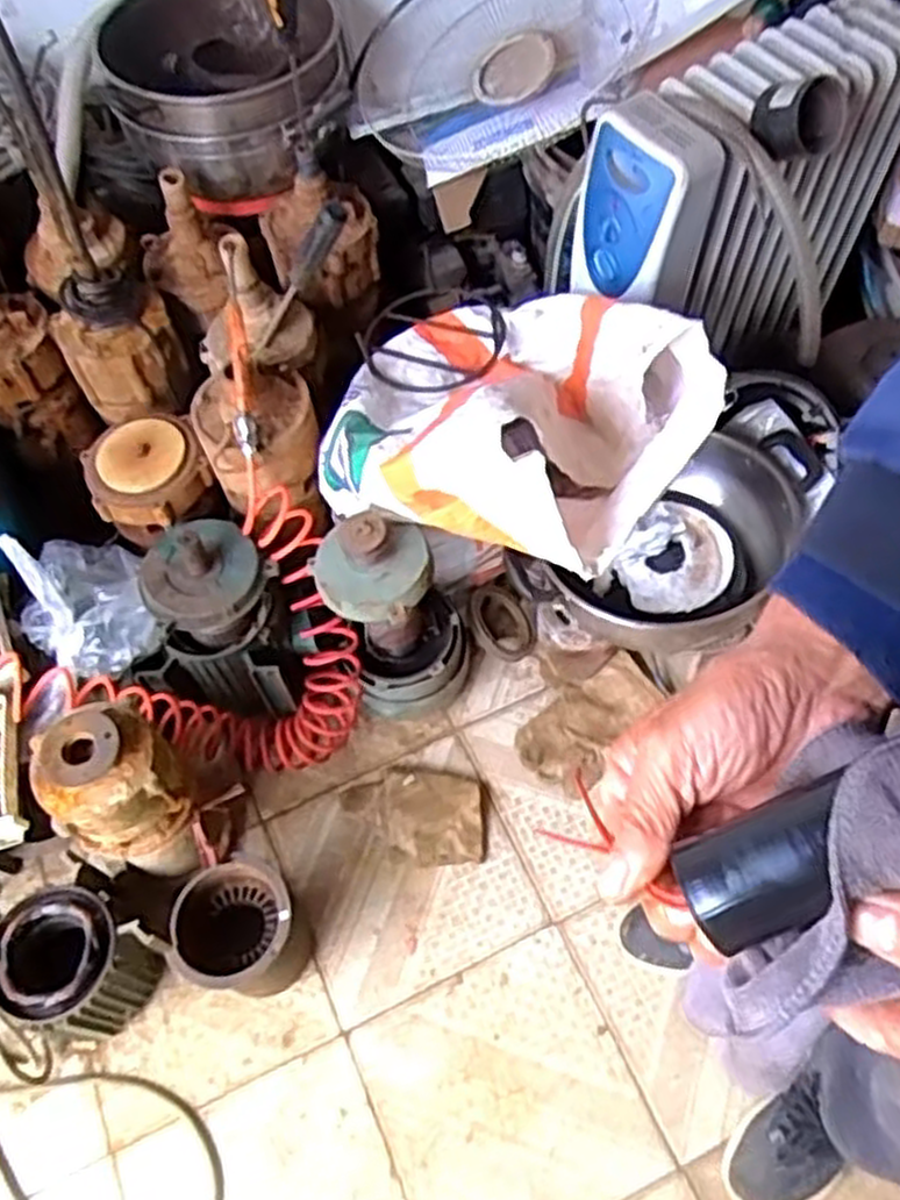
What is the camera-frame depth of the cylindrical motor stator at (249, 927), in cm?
113.3
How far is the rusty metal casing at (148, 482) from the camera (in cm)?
124.3
